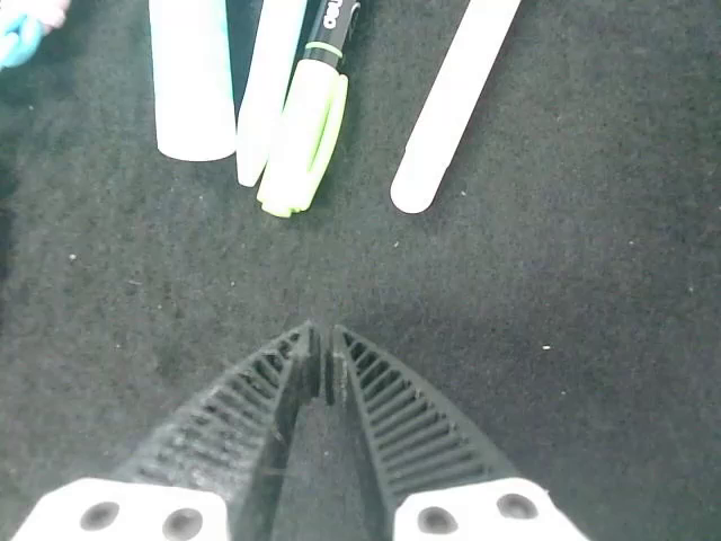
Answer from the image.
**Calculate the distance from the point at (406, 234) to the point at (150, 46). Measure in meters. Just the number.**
0.092

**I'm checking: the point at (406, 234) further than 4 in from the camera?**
Yes

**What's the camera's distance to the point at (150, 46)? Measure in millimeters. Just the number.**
148

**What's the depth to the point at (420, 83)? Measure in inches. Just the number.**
5.7

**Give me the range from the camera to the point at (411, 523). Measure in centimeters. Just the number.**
7.4

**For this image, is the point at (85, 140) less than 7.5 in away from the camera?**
Yes

